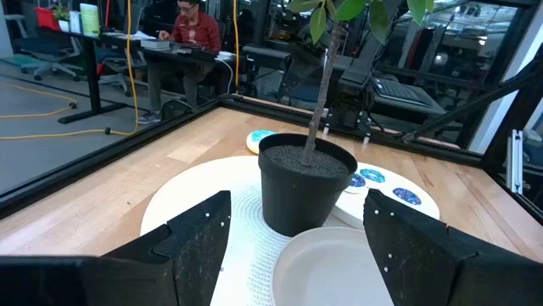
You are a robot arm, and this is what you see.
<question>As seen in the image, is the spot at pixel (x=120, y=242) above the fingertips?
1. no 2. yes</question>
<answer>1</answer>
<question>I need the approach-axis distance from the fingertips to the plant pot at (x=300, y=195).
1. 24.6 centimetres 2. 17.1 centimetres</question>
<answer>2</answer>
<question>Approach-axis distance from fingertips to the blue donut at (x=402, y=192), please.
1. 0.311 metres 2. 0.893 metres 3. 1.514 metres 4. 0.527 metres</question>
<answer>1</answer>
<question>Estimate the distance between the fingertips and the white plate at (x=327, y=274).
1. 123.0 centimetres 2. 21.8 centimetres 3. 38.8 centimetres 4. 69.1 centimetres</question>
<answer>2</answer>
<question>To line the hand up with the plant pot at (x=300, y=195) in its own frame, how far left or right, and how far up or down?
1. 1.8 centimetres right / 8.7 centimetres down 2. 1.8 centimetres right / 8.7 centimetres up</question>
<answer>1</answer>
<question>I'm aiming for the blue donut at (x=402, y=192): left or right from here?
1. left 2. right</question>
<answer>2</answer>
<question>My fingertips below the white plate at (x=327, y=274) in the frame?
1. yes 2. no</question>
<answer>2</answer>
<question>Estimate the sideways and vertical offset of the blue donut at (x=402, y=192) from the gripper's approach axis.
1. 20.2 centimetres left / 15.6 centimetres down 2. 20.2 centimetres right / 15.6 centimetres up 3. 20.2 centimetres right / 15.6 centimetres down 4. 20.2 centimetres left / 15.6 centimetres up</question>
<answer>3</answer>
